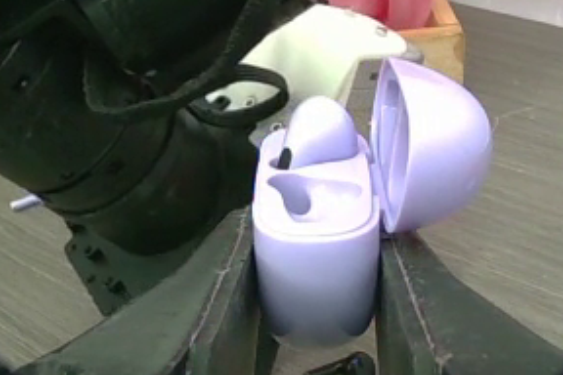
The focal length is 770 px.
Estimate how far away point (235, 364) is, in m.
0.108
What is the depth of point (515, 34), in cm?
64.7
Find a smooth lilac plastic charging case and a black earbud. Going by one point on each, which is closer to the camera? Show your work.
Smooth lilac plastic charging case: pixel (323, 217), depth ≈ 11.8 cm
Black earbud: pixel (358, 370), depth ≈ 35.0 cm
Depths: 11.8 < 35.0
Closer to the camera: smooth lilac plastic charging case
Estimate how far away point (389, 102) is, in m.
0.131
